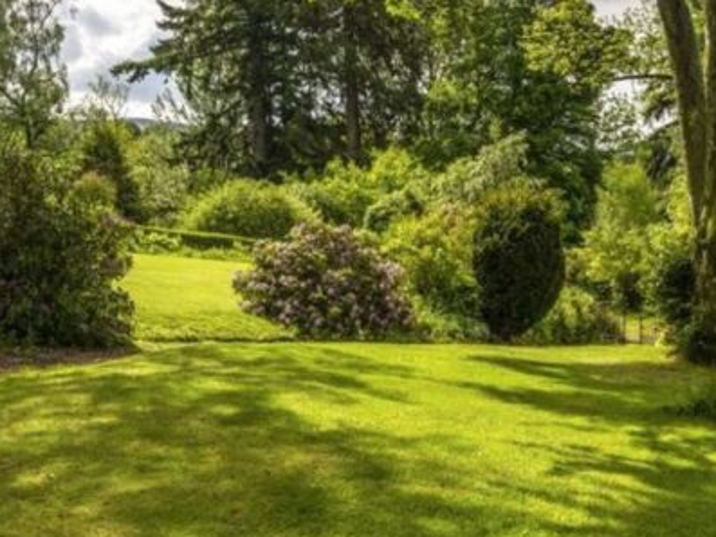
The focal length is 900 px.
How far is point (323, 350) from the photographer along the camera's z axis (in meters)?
12.5

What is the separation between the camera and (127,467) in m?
5.96

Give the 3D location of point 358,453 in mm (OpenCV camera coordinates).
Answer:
(-9, 1274, 6397)

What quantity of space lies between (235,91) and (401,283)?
30.2 meters

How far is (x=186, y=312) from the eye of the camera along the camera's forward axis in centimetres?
1558

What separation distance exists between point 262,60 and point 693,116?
109 ft

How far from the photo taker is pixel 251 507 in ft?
16.9

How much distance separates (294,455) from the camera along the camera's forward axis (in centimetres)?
632

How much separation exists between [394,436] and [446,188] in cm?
2033

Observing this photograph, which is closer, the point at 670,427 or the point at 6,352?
the point at 670,427

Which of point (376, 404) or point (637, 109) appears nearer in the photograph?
point (376, 404)

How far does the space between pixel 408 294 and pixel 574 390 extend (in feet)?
25.5

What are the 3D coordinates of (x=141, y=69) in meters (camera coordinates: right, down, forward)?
(-11.23, -10.33, 45.26)

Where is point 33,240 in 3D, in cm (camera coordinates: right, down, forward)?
(-456, -40, 1239)

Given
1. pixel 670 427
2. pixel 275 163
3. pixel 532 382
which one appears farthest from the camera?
pixel 275 163

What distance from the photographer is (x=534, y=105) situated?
35726 millimetres

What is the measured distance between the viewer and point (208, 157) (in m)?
45.3

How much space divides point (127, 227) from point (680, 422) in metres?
8.44

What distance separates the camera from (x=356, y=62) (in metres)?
43.6

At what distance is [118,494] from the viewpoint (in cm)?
539

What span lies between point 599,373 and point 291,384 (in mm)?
4690

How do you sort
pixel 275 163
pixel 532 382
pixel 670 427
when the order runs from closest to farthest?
pixel 670 427
pixel 532 382
pixel 275 163

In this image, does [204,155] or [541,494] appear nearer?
[541,494]
